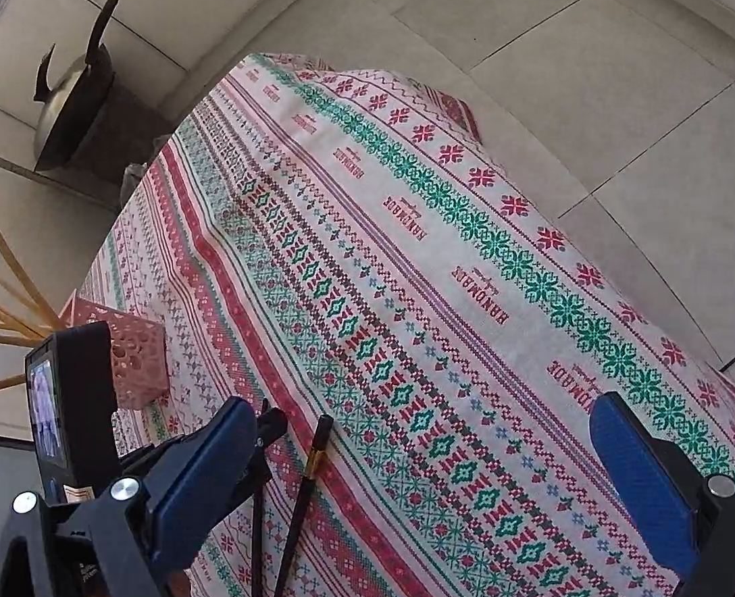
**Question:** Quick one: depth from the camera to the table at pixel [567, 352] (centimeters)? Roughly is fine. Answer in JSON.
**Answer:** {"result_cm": 18}

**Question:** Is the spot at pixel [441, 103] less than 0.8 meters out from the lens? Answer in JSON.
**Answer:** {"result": true}

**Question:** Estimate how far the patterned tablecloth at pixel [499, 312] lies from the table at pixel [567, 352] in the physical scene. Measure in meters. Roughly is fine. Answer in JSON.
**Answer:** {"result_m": 0.04}

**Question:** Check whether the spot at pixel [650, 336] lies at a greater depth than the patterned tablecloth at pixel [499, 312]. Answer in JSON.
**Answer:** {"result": false}

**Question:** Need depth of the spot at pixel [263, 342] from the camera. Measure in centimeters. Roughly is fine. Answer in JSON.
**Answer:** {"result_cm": 29}

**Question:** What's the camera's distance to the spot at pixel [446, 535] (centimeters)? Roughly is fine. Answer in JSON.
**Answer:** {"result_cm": 19}

